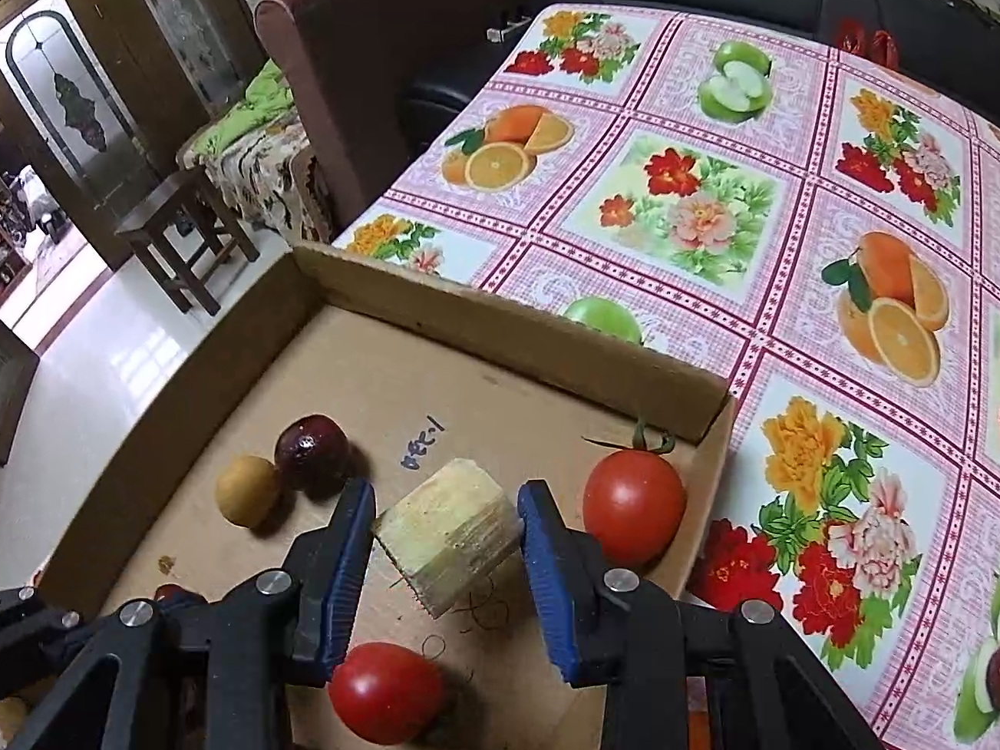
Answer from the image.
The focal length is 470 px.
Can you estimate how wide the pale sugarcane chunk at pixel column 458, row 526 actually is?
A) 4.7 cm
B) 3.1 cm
B) 3.1 cm
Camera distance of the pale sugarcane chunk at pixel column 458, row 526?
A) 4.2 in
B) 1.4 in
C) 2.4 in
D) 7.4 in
A) 4.2 in
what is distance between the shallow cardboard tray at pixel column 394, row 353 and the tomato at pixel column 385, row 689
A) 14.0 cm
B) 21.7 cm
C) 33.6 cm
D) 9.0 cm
A) 14.0 cm
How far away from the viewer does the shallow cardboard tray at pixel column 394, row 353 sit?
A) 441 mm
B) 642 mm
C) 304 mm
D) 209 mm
D) 209 mm
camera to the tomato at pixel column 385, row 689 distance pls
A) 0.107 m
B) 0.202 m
A) 0.107 m
